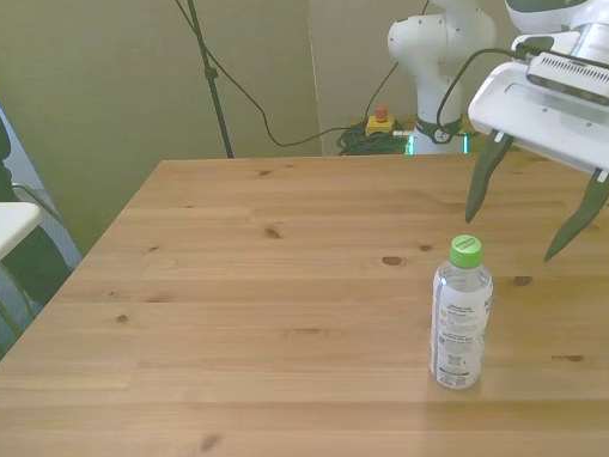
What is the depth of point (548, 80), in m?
0.48
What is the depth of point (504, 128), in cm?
48.7
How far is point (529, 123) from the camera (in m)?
0.47
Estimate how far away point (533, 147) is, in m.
0.50
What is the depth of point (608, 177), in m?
0.43
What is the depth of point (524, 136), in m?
0.47
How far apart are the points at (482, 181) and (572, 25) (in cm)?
18.7
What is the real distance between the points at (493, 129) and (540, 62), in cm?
8.1
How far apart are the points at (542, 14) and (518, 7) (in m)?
0.03
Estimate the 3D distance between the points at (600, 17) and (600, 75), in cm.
6.2
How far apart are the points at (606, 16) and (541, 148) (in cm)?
14.0
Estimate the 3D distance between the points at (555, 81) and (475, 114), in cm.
8.6
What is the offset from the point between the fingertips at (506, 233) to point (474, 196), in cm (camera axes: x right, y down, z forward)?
-2.9, -3.7, 1.5
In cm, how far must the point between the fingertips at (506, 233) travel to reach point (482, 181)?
5.9
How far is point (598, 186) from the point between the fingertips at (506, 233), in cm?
9.6
